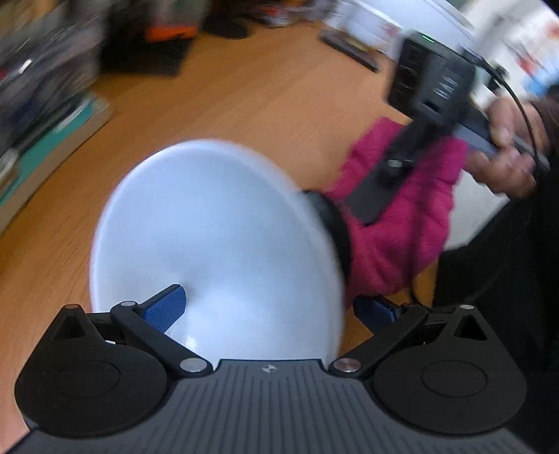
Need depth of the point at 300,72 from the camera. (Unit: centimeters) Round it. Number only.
34
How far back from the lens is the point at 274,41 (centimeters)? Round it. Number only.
37
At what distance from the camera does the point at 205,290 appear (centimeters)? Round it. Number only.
15
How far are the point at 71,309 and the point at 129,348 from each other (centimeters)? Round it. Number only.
4
